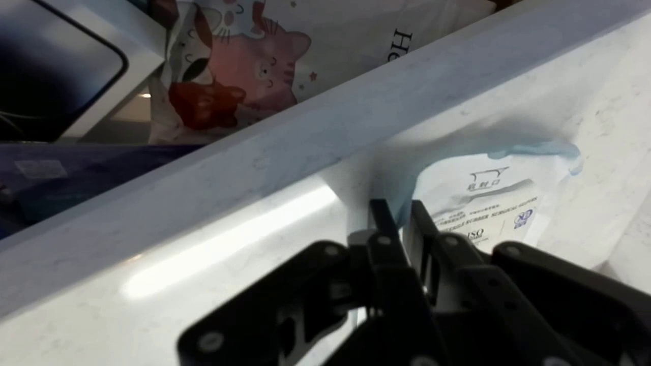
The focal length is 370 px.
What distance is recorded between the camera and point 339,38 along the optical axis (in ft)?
0.78

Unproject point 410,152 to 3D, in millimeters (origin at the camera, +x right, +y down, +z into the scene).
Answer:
(36, -14, 163)

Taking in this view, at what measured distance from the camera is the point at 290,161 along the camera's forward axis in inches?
6.12

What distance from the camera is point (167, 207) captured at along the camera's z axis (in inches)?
6.02

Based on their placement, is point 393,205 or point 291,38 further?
point 291,38

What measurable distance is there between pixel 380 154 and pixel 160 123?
151 mm

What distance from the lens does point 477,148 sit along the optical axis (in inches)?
7.06

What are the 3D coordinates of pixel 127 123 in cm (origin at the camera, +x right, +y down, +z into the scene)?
(-12.8, -3.9, 23.9)

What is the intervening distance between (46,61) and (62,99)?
2.5cm

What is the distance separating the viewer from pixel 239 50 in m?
0.22

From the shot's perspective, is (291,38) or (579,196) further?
(579,196)

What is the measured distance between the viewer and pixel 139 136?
9.78 inches

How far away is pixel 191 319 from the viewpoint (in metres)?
0.18

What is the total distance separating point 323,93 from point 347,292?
157 mm

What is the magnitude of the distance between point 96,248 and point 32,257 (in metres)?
0.03

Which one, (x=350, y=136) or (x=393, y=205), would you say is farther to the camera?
(x=393, y=205)

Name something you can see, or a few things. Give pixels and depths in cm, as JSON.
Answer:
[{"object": "counter", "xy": [600, 127], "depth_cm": 21.3}, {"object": "packet", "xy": [488, 203], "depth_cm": 18.7}]

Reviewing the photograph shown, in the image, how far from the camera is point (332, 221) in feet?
0.56
